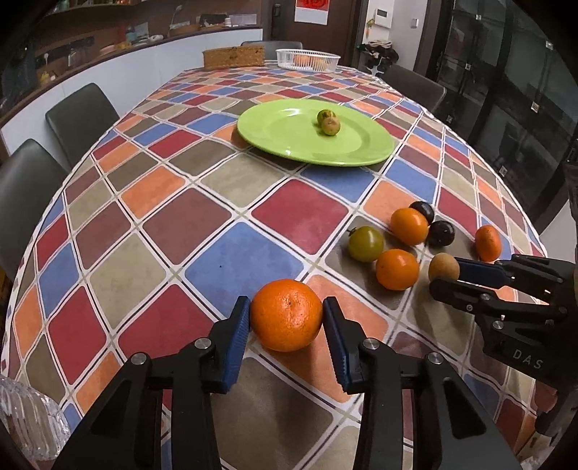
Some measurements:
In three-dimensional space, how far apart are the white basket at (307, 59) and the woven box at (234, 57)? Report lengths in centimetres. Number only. 29.8
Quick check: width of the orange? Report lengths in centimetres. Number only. 3.6
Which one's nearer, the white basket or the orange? orange
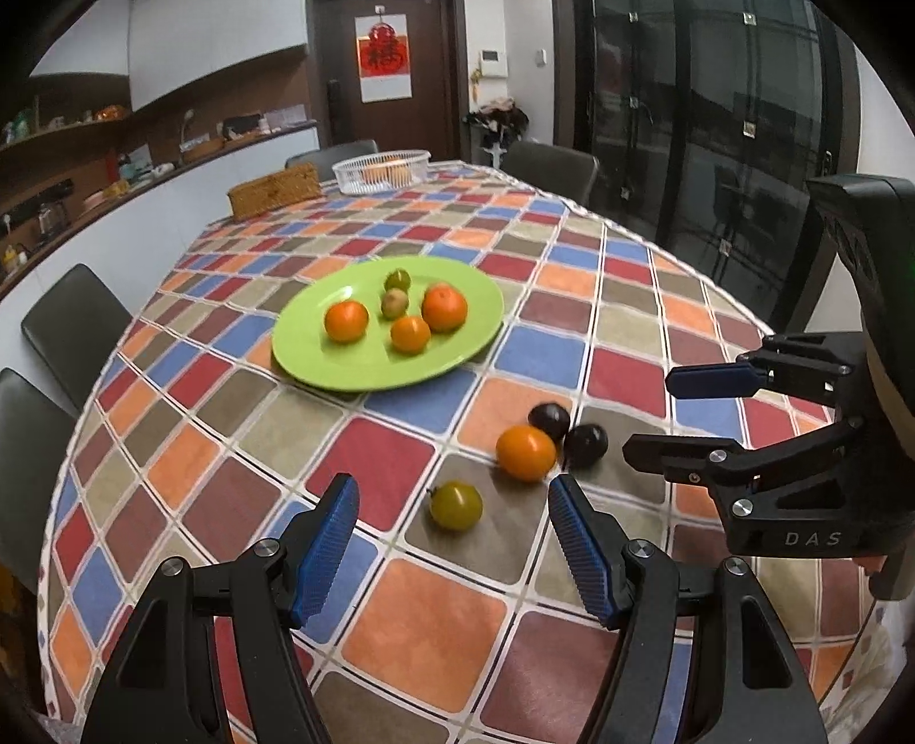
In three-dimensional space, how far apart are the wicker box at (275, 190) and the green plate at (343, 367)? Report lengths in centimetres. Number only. 78.4
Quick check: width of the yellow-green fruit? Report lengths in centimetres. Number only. 3.0
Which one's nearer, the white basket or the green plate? green plate
